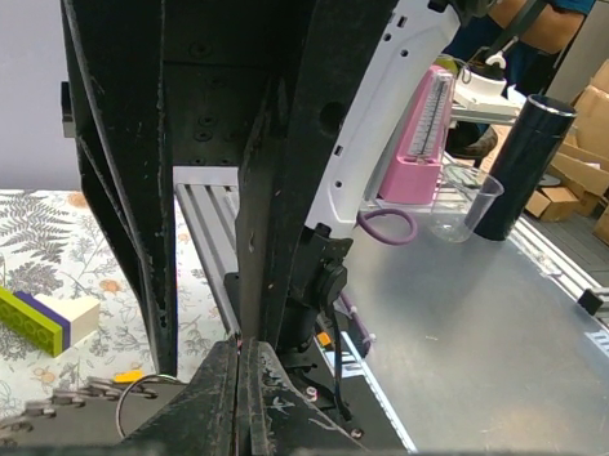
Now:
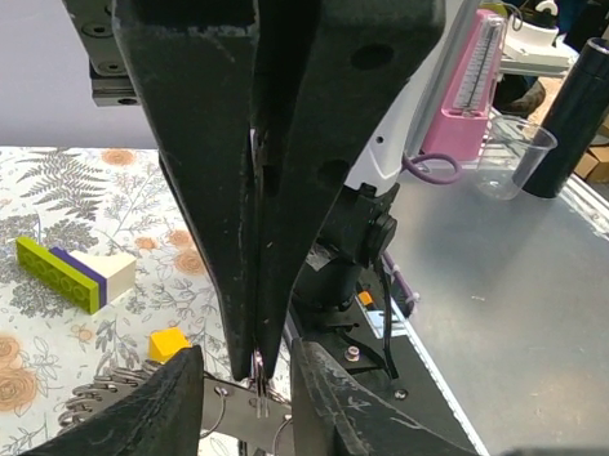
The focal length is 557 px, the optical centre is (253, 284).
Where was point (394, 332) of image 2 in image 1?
[349, 372]
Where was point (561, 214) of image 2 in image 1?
[510, 256]
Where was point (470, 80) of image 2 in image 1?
[423, 130]
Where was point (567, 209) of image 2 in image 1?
[515, 251]
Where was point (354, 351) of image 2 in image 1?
[311, 391]
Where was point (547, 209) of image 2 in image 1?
[497, 251]
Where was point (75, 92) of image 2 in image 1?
[43, 136]
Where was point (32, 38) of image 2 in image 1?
[2, 85]
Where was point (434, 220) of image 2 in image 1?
[390, 263]
